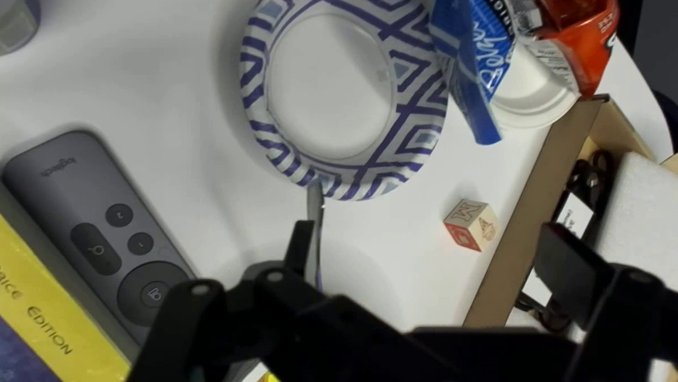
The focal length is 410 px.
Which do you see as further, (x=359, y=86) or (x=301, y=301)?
(x=359, y=86)

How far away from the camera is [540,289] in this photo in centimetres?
37.2

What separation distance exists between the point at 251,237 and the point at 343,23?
15.9 centimetres

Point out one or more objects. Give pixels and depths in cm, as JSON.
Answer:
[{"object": "patterned paper bowl", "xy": [345, 179], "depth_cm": 26.8}, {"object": "handle", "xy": [316, 201], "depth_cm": 18.1}, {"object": "grey remote", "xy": [96, 222], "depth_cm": 22.4}, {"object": "wooden letter cube", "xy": [472, 224], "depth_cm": 33.0}]

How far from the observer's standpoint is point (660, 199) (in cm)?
41.9

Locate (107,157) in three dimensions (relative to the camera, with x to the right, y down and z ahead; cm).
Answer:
(-12.3, -1.8, 22.4)

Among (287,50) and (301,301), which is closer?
(301,301)

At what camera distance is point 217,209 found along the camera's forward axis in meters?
0.260

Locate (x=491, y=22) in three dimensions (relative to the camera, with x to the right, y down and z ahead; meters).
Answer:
(0.093, -0.103, 0.252)

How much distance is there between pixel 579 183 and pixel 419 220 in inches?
6.69

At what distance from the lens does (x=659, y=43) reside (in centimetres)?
149.3

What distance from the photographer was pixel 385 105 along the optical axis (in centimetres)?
31.0

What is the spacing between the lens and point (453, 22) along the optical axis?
0.248m

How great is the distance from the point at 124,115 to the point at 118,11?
0.055m

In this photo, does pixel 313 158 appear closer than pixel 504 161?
Yes

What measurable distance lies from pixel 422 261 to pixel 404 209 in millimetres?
51

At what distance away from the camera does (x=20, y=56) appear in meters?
0.207

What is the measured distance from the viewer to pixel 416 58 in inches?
11.62
